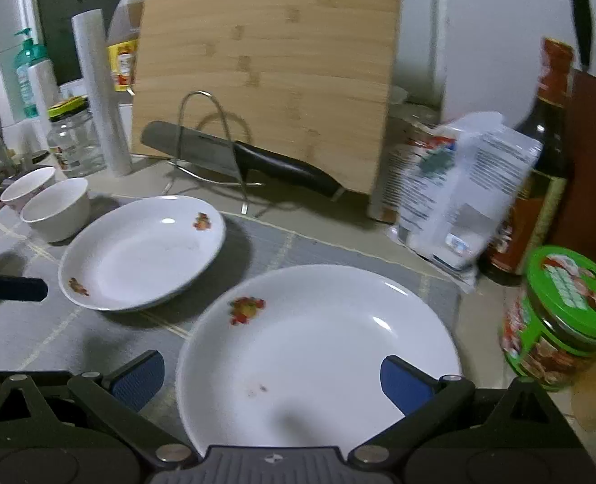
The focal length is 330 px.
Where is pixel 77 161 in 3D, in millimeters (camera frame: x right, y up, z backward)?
(-397, 159, -509)

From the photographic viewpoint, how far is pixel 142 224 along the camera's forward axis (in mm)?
364

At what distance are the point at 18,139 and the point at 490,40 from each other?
1.152 metres

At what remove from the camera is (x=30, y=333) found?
24.6cm

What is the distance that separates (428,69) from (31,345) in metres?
0.578

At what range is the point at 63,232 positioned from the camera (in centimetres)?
35.4

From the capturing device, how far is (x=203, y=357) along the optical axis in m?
0.212

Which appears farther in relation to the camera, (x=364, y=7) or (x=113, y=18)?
(x=113, y=18)

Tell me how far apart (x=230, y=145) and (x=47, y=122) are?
18.87 inches

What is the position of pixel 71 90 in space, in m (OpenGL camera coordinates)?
(-0.594, 0.431, -0.689)

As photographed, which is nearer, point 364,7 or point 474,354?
point 474,354

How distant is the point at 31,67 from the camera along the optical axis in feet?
1.428

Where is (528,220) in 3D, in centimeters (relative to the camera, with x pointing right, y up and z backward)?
(20.6, 2.5, -24.9)

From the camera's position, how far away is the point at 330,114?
324 mm

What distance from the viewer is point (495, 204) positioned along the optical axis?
9.91 inches

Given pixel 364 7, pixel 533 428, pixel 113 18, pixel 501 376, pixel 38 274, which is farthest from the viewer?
pixel 113 18

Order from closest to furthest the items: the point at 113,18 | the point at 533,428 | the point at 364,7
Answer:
the point at 533,428 < the point at 364,7 < the point at 113,18

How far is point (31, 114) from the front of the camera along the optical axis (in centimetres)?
68.1

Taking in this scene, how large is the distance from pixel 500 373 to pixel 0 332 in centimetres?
47.6

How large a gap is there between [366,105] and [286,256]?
171 mm

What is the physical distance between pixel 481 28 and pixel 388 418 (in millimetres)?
390

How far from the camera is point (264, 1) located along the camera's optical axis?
306mm

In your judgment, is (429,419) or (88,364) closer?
(429,419)
